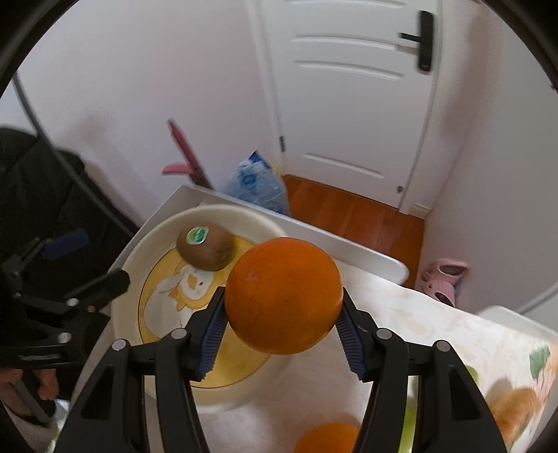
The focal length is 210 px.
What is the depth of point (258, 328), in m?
0.081
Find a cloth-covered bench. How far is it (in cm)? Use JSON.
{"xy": [401, 307], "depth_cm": 16.3}
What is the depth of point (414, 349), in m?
0.062
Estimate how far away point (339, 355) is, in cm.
15.3
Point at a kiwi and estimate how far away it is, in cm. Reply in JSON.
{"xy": [204, 245], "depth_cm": 18.2}
